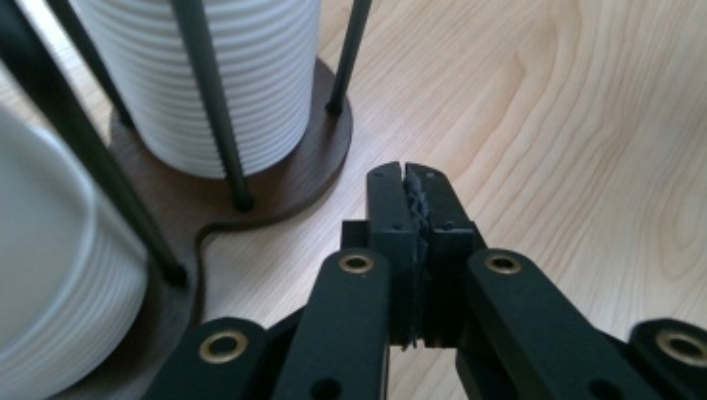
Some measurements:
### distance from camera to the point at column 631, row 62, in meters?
approx. 0.271 m

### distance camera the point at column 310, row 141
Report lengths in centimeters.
approx. 19.4 cm

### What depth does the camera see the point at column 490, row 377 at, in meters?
approx. 0.072 m

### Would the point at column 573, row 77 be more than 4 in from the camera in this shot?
yes

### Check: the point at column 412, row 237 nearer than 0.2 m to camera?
yes

